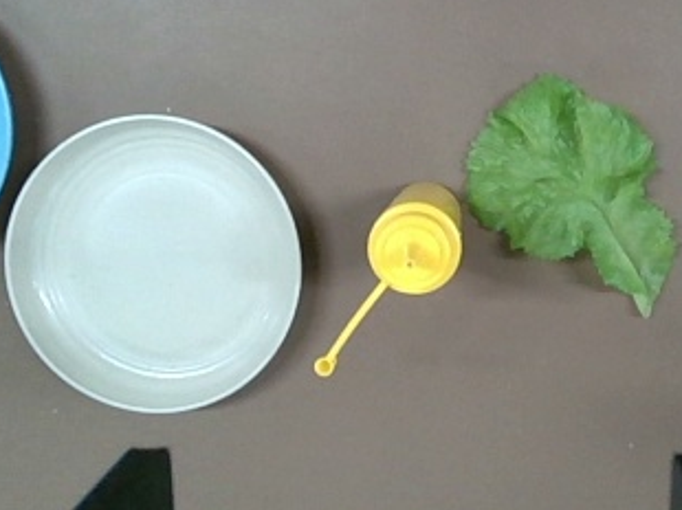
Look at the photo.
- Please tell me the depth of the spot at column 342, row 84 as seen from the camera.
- 22.5 in.
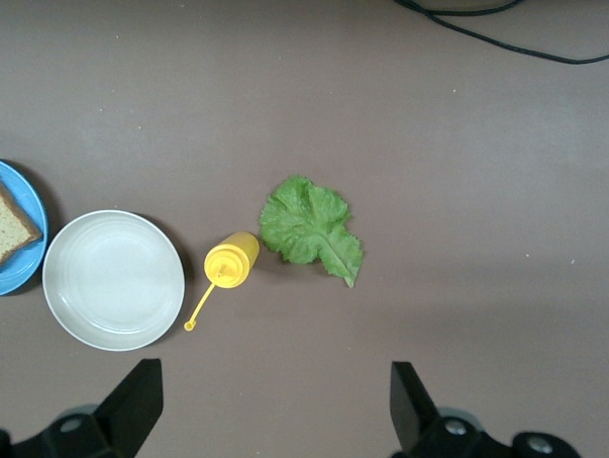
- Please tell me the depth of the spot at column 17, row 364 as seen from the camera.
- 22.8 in.
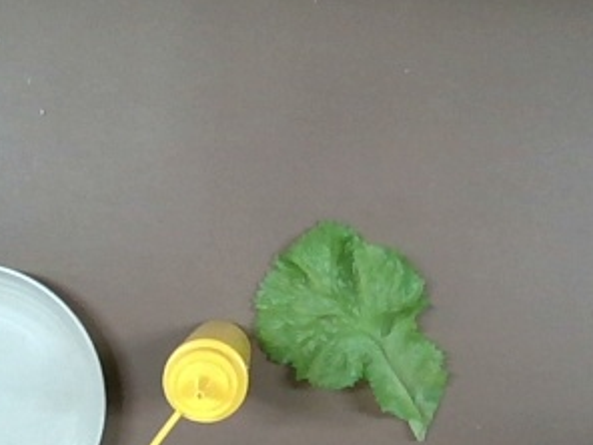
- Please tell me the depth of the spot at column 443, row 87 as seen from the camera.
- 22.6 in.
